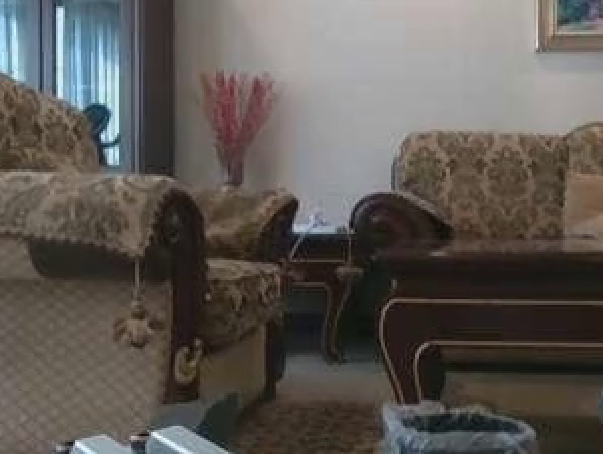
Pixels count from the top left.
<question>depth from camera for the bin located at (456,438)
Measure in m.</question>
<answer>1.192 meters</answer>
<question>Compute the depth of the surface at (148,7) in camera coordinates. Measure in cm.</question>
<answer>381.0 centimeters</answer>
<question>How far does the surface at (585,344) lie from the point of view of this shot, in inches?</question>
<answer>65.0 inches</answer>
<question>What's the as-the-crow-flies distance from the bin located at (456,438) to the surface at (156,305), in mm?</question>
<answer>757 millimeters</answer>
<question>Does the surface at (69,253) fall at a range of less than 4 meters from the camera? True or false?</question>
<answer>True</answer>
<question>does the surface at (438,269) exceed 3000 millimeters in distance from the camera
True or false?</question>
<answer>False</answer>
